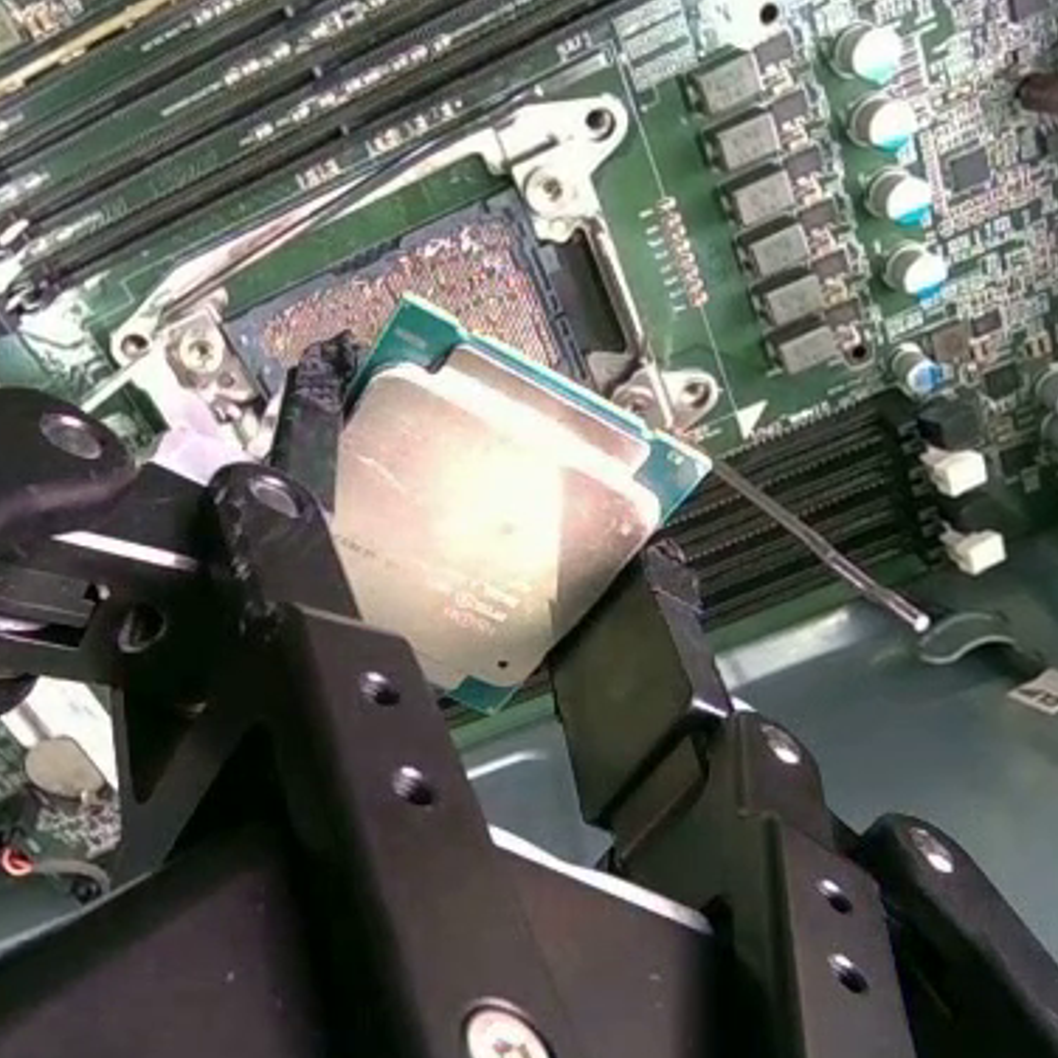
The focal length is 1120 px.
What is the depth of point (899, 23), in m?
0.19
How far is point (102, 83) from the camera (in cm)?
18.6
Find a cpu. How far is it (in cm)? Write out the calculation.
Location: (499, 513)
Endpoints: (341, 440), (603, 590)
Apparent size = √((603 − 341)² + (590 − 440)²) = 302 px
True size ≈ 3.9 cm
Depth = focal length × true size / apparent size = 1120 × 3.9 / 302 = 14.5 cm
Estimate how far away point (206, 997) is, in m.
0.07
